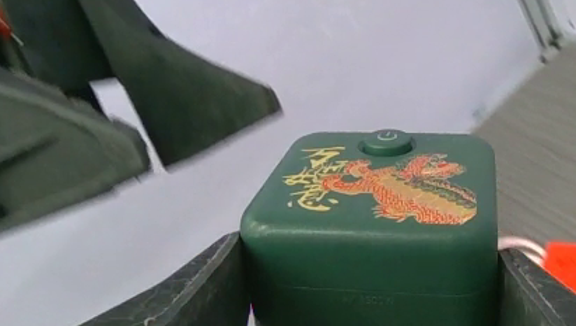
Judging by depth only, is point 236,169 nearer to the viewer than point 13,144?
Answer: Nope.
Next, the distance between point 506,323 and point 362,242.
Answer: Approximately 3.8 centimeters.
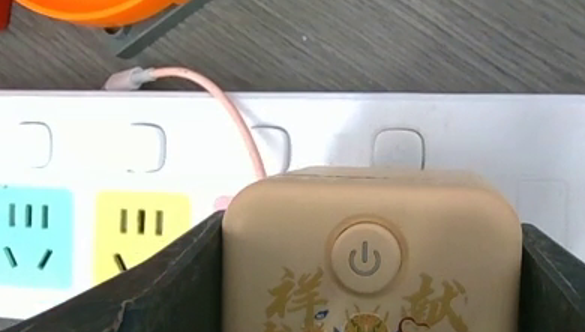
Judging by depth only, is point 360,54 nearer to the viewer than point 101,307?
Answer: Nope.
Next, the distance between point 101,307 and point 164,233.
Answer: Approximately 12.2 centimeters.
